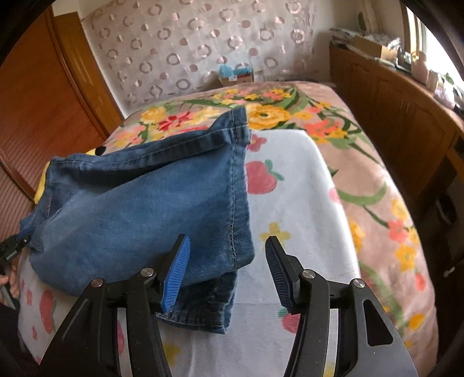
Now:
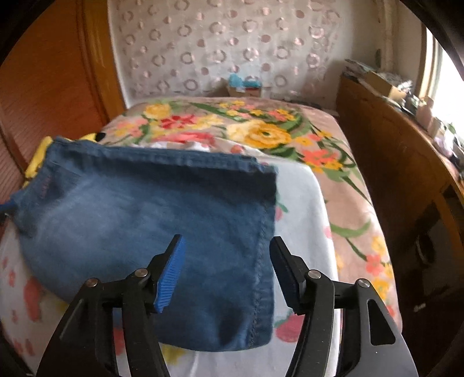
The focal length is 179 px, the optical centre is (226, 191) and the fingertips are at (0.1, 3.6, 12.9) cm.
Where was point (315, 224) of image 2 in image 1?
[317, 188]
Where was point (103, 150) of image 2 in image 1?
[92, 159]
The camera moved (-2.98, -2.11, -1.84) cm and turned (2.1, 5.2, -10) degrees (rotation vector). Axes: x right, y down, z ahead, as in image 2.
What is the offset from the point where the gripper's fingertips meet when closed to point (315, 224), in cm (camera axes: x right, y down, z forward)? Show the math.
In image 1: (317, 188)
Lens distortion: too large to triangulate
Estimated depth ≈ 18.8 cm
Right of the camera ≈ 10.4 cm
Down from the camera ≈ 3.8 cm
From the fingertips = (right, down, depth) − fingertips = (10.4, 3.8, 18.8) − (0.1, 3.6, 12.9) = (10.3, 0.2, 5.9) cm
Would closing now pinch that exact spot? no
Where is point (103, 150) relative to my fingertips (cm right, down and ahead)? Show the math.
In image 1: (92, 159)
Lens distortion: too large to triangulate
Estimated depth ≈ 24.2 cm
Right of the camera ≈ -20.6 cm
Down from the camera ≈ -6.9 cm
From the fingertips = (right, down, depth) − fingertips = (-20.6, -6.9, 24.2) − (0.1, 3.6, 12.9) = (-20.7, -10.5, 11.3) cm
Would closing now pinch that exact spot? no
